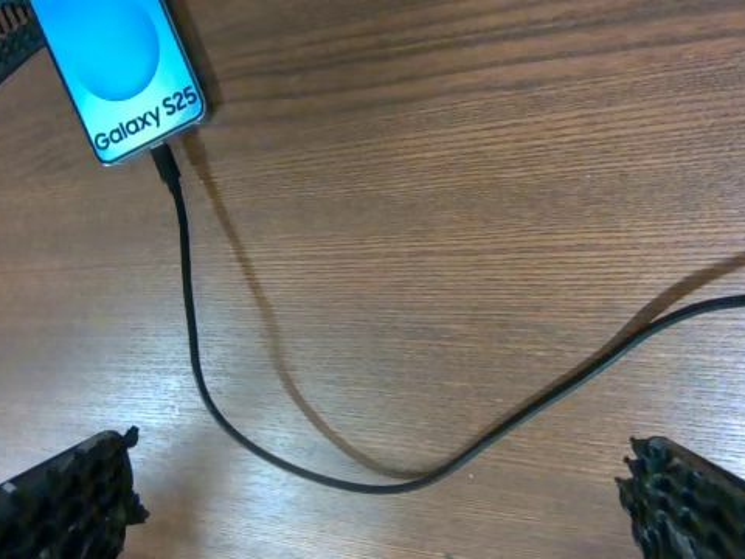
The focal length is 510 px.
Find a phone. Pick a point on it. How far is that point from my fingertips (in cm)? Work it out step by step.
Where the fingertips would meet: at (373, 463), depth ≈ 9.5 cm
Phone: at (115, 44), depth ≈ 24.5 cm
Ahead = object depth − fingertip depth = 24.5 − 9.5 = 15.0 cm
Right of the fingertips ≈ -12.7 cm
Down from the fingertips ≈ -14.9 cm
Total distance = √(ahead² + right² + down²) = √(15.0² + (-12.7)² + (-14.9)²) = 24.7 cm
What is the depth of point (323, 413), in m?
0.28
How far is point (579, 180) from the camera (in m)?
0.20
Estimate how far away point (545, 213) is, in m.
0.21
